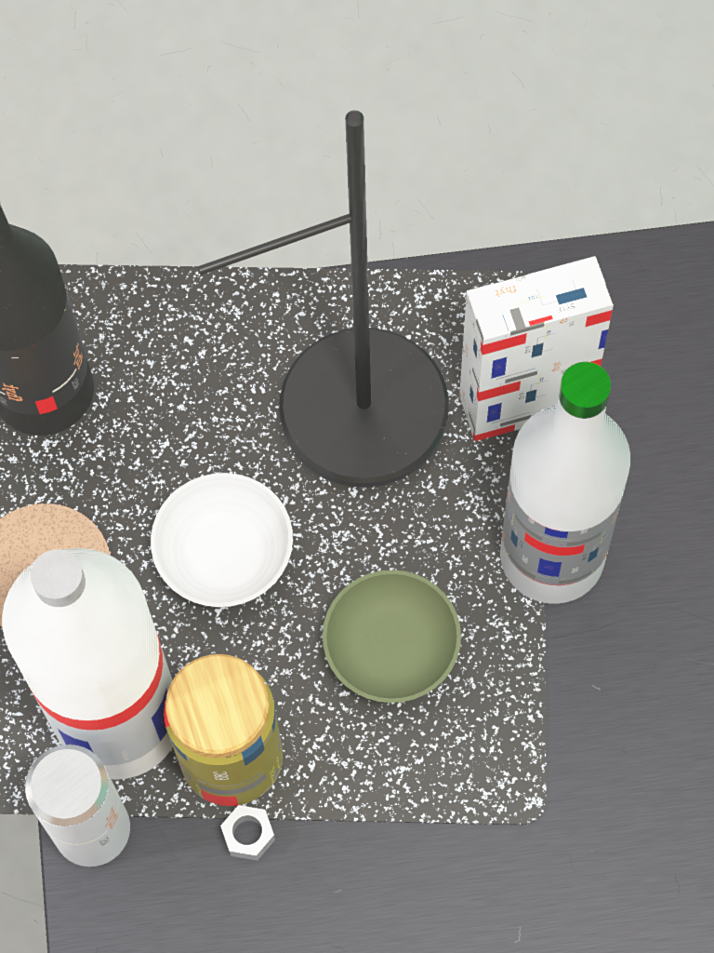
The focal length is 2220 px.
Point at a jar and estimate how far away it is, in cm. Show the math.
Position in the image: (224, 730)
Edge pixels: (172, 743), (276, 716)
Span in the image = √((276 - 172)² + (743 - 716)²) = 107 px
Actual span ≈ 7.0 cm
Distance from the camera = focal length × actual span / span in the image = 2220 × 7.0 / 107 = 145.2 cm
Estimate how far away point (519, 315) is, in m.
1.478
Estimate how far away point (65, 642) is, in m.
1.308
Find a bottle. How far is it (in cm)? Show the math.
Position in the image: (91, 657)
Edge pixels: (34, 692), (155, 632)
Span in the image = √((155 - 34)² + (692 - 632)²) = 135 px
Actual span ≈ 8.4 cm
Distance from the camera = focal length × actual span / span in the image = 2220 × 8.4 / 135 = 138.1 cm
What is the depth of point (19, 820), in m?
2.374
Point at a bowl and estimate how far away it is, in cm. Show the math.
Position in the image: (391, 636)
Edge pixels: (344, 684), (439, 588)
Span in the image = √((439 - 344)² + (684 - 588)²) = 135 px
Actual span ≈ 9.7 cm
Distance from the camera = focal length × actual span / span in the image = 2220 × 9.7 / 135 = 159.5 cm
